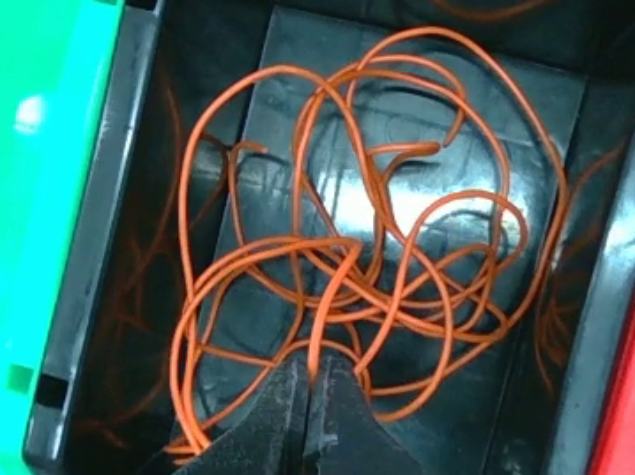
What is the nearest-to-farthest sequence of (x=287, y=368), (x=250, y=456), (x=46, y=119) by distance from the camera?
(x=250, y=456) → (x=287, y=368) → (x=46, y=119)

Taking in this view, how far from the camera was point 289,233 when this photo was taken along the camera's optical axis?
0.750ft

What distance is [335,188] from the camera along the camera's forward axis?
236mm

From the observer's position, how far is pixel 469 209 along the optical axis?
0.230 m

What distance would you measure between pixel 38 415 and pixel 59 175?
54mm

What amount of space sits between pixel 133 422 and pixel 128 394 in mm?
12

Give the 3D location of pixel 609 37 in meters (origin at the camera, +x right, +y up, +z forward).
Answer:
(0.072, 0.049, 0.189)

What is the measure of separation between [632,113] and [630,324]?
4.4 centimetres

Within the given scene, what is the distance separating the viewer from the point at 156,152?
18.2 cm

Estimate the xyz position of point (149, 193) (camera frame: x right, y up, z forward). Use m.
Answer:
(-0.039, 0.010, 0.182)

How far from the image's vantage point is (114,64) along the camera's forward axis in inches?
6.69

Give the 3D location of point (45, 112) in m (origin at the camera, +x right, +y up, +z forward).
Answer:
(-0.088, 0.040, 0.256)

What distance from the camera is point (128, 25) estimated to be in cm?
16.9

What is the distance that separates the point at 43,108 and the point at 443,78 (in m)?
0.129

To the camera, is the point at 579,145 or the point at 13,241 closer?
the point at 579,145

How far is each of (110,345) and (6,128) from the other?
4.39 inches

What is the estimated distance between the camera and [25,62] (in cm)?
25.7

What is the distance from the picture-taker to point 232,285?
0.242 m

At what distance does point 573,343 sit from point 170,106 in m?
0.105

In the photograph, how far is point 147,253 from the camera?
0.190 metres

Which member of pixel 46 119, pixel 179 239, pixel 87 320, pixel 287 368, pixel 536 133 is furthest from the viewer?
pixel 46 119

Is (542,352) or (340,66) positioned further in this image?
(340,66)

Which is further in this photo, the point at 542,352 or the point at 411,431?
the point at 411,431
